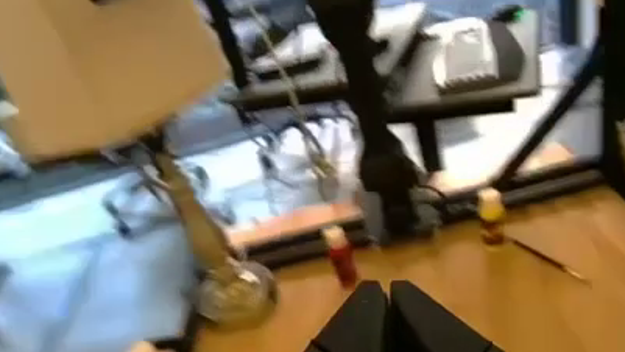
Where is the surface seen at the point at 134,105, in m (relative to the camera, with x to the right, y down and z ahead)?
(-0.185, -0.073, 0.544)

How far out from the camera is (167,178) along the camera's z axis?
0.70m

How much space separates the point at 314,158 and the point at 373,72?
2392 millimetres

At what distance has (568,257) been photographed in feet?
2.31

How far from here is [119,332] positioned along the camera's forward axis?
7.232 ft

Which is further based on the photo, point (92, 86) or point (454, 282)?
point (454, 282)

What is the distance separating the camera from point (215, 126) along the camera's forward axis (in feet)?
11.81

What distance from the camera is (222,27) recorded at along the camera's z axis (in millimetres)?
1313

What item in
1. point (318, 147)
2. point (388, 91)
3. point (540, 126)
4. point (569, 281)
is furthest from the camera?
point (318, 147)

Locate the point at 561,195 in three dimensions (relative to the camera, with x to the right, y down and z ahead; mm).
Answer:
(421, 33, 830)

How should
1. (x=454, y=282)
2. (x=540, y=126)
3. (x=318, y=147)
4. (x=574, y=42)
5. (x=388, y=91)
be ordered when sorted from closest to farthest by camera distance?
(x=454, y=282), (x=540, y=126), (x=388, y=91), (x=318, y=147), (x=574, y=42)

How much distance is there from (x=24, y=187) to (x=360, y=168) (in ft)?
11.87

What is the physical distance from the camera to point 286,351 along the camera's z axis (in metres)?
0.70

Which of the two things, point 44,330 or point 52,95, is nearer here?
point 52,95

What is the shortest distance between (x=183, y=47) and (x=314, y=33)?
3.404ft

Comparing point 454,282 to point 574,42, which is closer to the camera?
point 454,282

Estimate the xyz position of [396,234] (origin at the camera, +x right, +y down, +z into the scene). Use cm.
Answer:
(14.4, 10.0, 84.8)

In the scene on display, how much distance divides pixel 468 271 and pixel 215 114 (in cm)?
302.0

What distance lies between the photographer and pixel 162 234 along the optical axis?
288.3 centimetres

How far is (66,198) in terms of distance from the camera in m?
3.72

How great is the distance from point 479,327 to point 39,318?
8.080ft

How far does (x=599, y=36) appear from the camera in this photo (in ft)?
2.33

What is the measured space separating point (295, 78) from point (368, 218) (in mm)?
553
